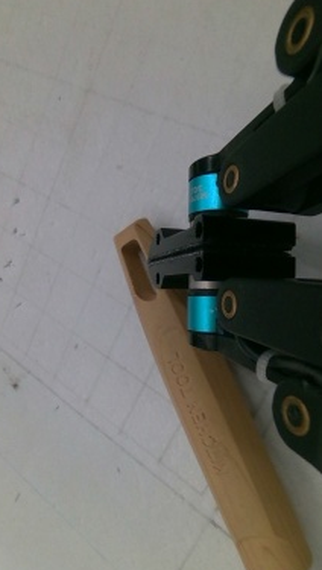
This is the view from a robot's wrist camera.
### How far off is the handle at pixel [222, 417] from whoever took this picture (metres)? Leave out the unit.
0.100

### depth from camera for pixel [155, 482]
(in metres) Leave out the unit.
0.127

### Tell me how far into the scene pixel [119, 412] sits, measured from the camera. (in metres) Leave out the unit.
0.134

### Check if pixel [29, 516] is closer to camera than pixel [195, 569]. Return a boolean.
False

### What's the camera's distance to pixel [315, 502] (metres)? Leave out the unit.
0.103

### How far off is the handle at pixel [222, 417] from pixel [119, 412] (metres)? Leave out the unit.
0.051

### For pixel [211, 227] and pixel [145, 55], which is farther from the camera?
pixel [145, 55]

